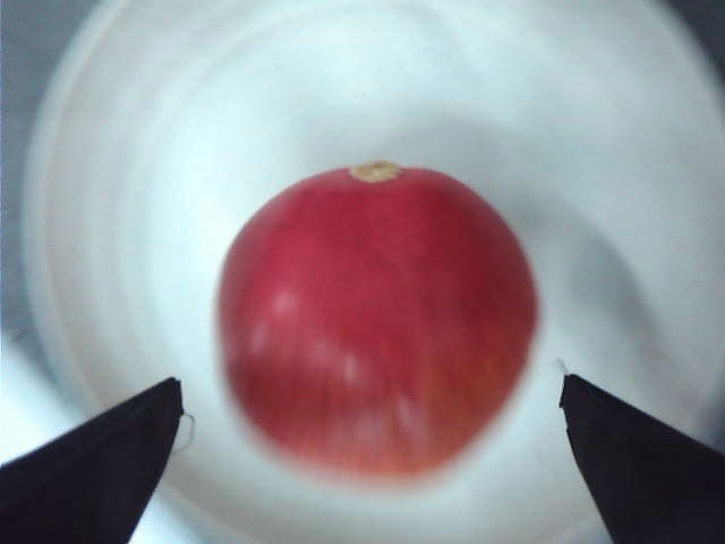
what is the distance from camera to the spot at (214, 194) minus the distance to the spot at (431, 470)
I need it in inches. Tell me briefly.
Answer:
Estimated 2.2 inches.
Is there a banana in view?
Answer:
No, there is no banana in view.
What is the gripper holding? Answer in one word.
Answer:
Nothing
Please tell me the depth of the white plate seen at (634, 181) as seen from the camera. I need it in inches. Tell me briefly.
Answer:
5.7 inches, roughly.
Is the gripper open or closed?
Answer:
The gripper is open.
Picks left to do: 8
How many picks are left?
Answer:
There are 8 picks left.
